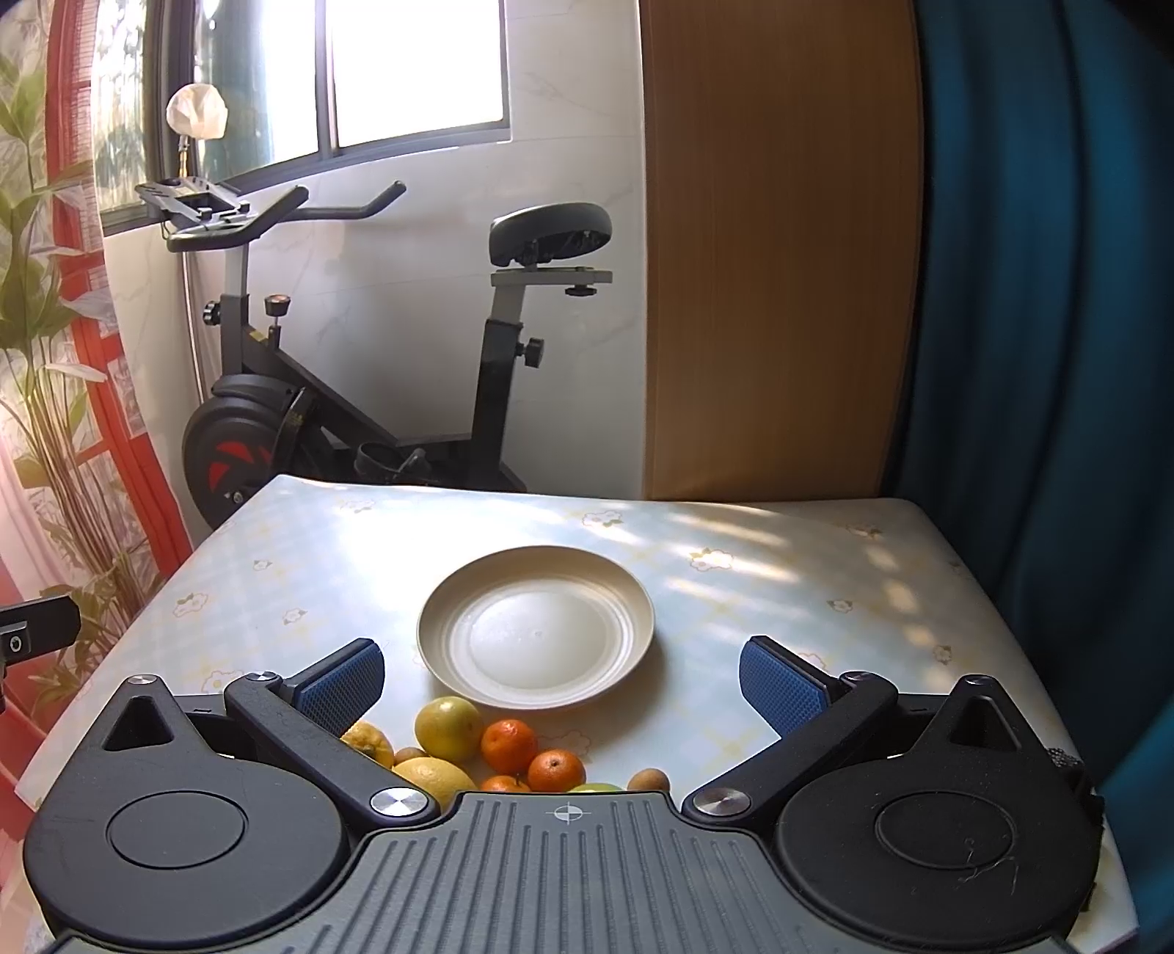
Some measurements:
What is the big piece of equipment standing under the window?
It is a stationary exercise bike.
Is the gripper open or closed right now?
It is open.
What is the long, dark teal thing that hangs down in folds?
It is a curtain.
Can you tell whether the bare plate at [440, 616] is broader than 30cm? (yes/no)
no
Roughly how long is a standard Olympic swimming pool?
An Olympic swimming pool is 50 metres long.
